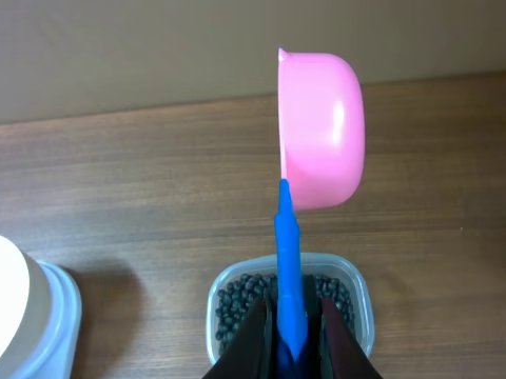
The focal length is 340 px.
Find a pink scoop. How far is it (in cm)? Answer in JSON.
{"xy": [322, 120], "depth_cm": 13.0}
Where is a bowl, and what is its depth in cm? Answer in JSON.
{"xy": [328, 264], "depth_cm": 34.9}
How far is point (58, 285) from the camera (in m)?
0.394
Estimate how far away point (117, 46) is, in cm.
45.5
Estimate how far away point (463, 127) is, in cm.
50.2
